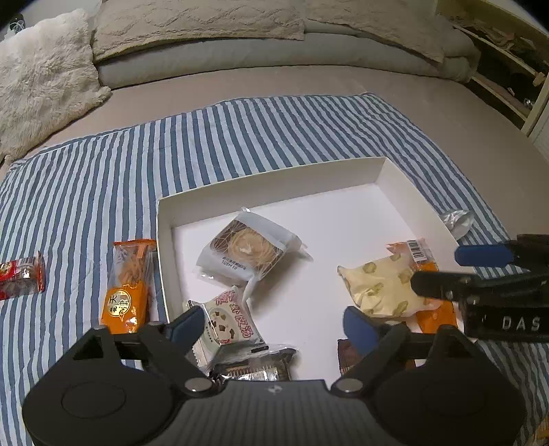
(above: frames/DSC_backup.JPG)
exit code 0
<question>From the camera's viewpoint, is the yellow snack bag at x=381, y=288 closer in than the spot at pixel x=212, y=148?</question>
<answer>yes</answer>
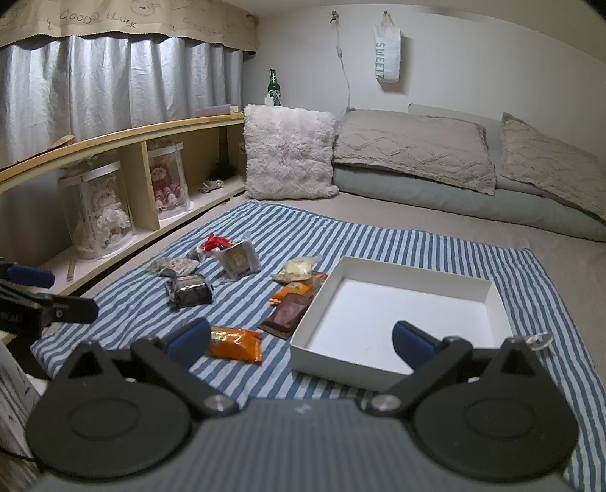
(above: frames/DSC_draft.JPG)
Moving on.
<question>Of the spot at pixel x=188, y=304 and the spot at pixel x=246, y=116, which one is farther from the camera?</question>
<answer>spot at pixel x=246, y=116</answer>
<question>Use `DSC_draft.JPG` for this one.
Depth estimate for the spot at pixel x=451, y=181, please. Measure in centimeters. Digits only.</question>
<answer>98.1</answer>
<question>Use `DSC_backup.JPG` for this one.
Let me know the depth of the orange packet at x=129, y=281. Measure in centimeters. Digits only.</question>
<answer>23.5</answer>
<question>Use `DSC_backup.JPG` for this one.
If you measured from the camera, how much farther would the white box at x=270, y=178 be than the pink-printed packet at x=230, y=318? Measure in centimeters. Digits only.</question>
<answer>8.5</answer>
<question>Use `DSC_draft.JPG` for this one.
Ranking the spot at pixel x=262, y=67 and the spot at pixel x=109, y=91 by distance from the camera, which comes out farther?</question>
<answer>spot at pixel x=262, y=67</answer>
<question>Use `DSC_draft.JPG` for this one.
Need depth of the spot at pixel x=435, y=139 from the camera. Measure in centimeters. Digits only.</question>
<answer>102.3</answer>
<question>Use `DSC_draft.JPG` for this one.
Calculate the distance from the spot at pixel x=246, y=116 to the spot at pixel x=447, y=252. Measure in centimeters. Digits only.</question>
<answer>83.4</answer>
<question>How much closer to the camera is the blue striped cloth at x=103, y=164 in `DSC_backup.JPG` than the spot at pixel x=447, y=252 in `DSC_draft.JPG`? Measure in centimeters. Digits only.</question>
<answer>31.7</answer>
